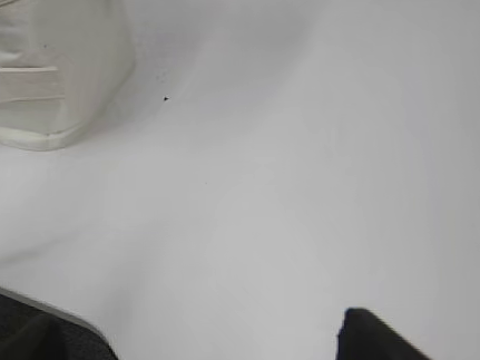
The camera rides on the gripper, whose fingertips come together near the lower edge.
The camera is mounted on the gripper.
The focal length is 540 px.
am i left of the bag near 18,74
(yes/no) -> No
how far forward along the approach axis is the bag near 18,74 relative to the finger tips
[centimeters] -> 25.7 centimeters
